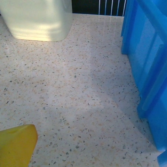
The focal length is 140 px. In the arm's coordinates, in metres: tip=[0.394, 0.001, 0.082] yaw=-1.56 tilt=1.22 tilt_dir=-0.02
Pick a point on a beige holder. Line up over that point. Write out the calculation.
Beige holder: pixel (35, 17)
Where the gripper would land: (98, 159)
Offset right in the image ≈ -0.129 m
Offset up in the image ≈ 0.225 m
Image right, in the arm's axes = (cos(yaw), sin(yaw)) = (cos(-1.56), sin(-1.56)) = (0.011, -1.000)
Image up, in the arm's axes = (-sin(yaw), cos(yaw)) = (1.000, 0.011)
Move = offset right · image right + offset up · image up = -0.129 · (0.011, -1.000) + 0.225 · (1.000, 0.011) = (0.224, 0.131) m
Goal = tip + move = (0.394, 0.001) + (0.224, 0.131) = (0.618, 0.132) m
Distance to move = √(0.224² + 0.131²) = 0.259 m
Lined up before moving (within 0.02 m)? 0.259 ≥ 0.02, so no
